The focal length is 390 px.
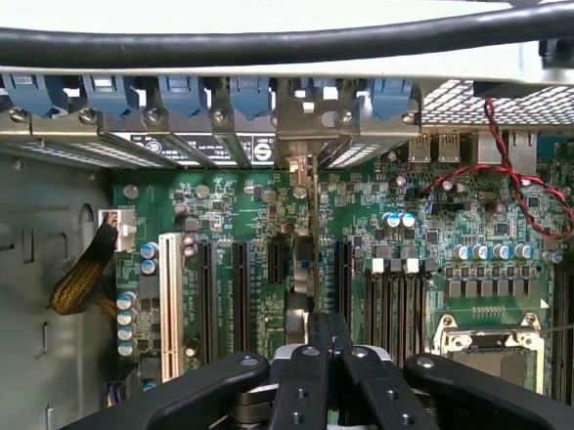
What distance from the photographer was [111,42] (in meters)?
0.079

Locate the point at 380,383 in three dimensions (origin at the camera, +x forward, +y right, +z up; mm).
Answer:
(91, 23, -41)

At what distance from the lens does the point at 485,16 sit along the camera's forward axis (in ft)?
0.258

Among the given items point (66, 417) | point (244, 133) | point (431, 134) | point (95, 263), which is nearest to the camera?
point (244, 133)

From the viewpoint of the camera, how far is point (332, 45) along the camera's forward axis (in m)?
0.081

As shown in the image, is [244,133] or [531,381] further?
[531,381]

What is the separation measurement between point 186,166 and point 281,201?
59 millimetres

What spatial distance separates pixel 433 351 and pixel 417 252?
63 millimetres

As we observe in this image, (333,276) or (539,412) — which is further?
(333,276)

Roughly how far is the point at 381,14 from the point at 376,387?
84mm

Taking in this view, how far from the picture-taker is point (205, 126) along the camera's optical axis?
0.124m

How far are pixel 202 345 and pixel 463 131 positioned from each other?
0.193 m

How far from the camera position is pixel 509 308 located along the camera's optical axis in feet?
0.787

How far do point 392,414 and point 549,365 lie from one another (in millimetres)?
231

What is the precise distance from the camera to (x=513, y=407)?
0.081 meters

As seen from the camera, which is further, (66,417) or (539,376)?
(539,376)

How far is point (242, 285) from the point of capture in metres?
0.227

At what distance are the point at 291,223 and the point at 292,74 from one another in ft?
0.508

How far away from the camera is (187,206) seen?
23.1cm

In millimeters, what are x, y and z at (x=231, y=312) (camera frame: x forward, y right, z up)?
(232, -34, -59)

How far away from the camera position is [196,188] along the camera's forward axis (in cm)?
23.2

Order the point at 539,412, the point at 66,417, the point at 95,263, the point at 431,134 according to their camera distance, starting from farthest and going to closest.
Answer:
the point at 431,134 > the point at 66,417 > the point at 95,263 > the point at 539,412

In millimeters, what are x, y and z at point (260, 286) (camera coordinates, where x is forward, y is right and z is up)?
(234, -16, -44)
